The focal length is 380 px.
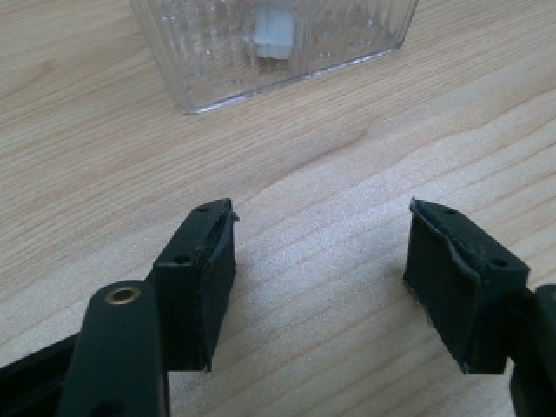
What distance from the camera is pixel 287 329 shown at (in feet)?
0.332

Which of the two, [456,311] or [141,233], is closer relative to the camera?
[456,311]

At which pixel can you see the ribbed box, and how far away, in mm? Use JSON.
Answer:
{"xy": [273, 47], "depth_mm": 131}

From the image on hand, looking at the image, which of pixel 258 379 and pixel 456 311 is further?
pixel 258 379

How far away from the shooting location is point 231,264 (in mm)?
99

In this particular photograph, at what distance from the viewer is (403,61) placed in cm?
15.4

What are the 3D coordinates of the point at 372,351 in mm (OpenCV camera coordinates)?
(25, 38, 98)

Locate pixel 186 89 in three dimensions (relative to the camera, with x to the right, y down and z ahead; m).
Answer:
(-0.032, -0.041, 0.131)

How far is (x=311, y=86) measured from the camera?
0.485 feet

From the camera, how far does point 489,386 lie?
0.093 meters

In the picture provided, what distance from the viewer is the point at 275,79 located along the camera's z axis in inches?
5.63

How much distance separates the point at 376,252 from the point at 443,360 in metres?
0.033

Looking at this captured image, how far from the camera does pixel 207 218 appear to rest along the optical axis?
0.285ft

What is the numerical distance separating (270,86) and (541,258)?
108 millimetres

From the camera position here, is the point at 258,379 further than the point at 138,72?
No

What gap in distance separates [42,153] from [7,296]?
0.168 feet

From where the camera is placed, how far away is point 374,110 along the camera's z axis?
14.1 cm

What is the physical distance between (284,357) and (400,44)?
13.2 cm
